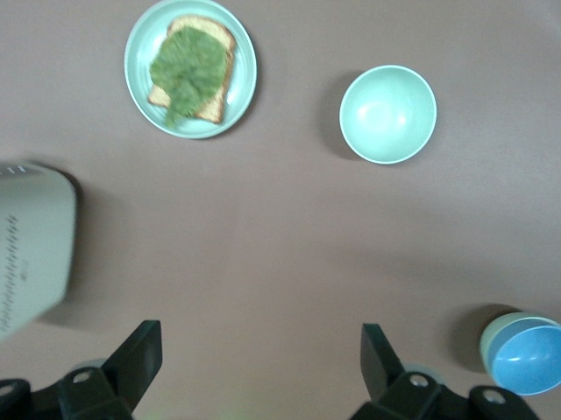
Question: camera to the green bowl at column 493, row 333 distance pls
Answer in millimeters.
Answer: approximately 544 millimeters

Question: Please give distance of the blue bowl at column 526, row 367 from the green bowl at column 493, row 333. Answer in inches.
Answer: approximately 3.6 inches

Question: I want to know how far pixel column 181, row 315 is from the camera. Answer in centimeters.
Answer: approximately 61.2 centimeters

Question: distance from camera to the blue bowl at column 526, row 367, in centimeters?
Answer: approximately 56.2 centimeters

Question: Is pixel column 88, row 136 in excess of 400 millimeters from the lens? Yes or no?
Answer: yes

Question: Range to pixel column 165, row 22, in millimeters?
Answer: approximately 501 millimeters

